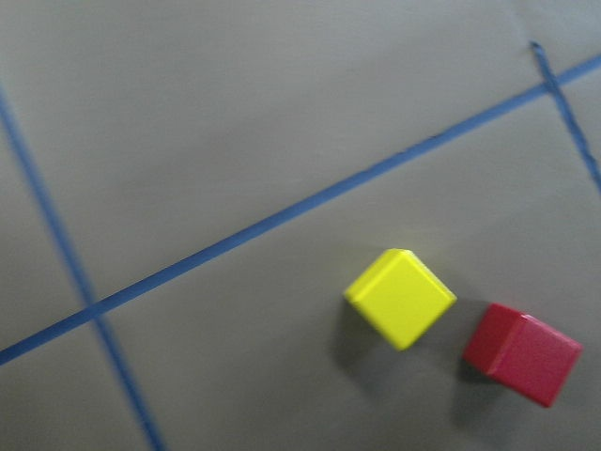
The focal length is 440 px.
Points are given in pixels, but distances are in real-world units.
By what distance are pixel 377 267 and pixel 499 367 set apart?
10.9cm

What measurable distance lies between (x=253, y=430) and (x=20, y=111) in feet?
1.014

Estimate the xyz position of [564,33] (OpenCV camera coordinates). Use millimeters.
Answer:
(216, -159, 355)

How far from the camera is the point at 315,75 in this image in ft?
1.142

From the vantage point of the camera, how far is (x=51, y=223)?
0.339 m

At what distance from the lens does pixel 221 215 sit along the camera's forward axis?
343 mm

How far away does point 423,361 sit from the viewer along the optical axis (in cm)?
34.4

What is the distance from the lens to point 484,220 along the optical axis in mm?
349

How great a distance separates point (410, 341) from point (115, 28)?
326 mm

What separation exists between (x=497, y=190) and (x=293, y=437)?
0.830 feet

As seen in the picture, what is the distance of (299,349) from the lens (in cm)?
34.1

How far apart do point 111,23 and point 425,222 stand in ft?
0.968

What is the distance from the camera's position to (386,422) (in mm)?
341

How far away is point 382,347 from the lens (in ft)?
1.126

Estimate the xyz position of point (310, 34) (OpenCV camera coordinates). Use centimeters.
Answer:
(0.8, -15.5, 34.9)

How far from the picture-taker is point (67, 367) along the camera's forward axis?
0.336 metres

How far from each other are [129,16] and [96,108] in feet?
0.256

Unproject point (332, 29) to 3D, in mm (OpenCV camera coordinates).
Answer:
(26, -159, 350)
